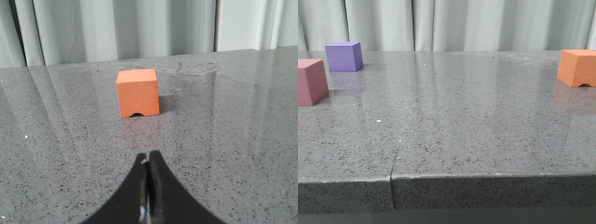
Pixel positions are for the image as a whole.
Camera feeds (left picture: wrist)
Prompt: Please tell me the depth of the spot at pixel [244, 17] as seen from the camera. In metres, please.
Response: 0.67 metres

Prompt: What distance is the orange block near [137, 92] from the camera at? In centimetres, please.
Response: 35 centimetres

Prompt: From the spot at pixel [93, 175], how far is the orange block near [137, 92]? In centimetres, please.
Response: 14 centimetres

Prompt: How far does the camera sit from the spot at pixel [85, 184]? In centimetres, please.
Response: 24 centimetres

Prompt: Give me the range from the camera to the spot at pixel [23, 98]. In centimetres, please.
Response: 48 centimetres

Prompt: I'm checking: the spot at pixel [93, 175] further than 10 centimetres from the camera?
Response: yep

